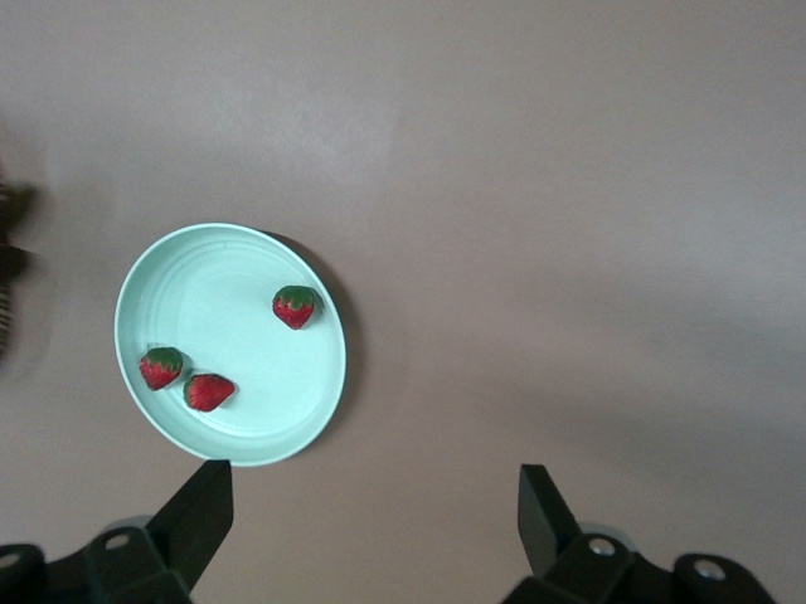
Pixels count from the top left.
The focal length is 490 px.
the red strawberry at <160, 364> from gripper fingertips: 301 mm
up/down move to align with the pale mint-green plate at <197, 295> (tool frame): Up: 51 mm
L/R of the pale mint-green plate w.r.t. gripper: Left
